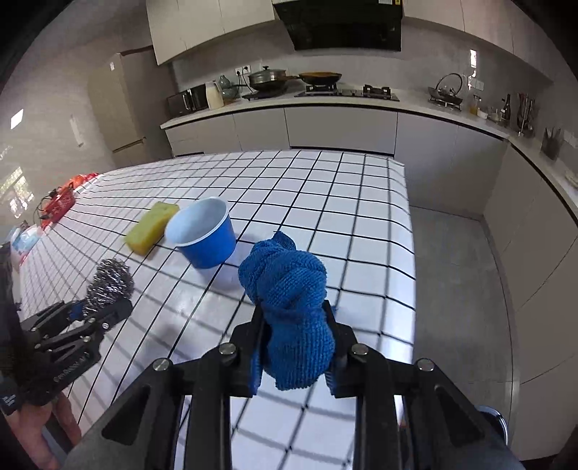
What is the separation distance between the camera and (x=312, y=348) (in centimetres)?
7.5

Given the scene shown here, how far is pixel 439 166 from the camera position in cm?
119.8

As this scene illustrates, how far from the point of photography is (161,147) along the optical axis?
180.8cm

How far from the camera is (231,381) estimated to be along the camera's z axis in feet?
0.208

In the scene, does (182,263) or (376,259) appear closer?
(376,259)

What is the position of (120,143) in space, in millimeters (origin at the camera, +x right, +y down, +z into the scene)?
(-1823, -1127, 1650)

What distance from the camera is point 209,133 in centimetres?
160.5

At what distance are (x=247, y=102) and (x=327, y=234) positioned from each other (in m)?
1.616

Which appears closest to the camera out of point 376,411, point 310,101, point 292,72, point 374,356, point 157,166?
point 376,411

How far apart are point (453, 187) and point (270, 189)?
1.560 m

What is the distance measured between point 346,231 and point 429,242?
4.392 ft

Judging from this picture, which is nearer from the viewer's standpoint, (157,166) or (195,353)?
(195,353)

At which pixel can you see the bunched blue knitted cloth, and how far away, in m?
(289, 299), 0.092 m

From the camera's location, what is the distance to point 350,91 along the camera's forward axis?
1.281 meters

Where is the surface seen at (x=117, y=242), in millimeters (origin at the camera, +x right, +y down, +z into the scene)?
(-324, -13, 321)

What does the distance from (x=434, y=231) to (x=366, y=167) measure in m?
1.312

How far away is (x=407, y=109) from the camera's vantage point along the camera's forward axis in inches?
40.44

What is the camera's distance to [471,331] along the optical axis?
32.90 inches
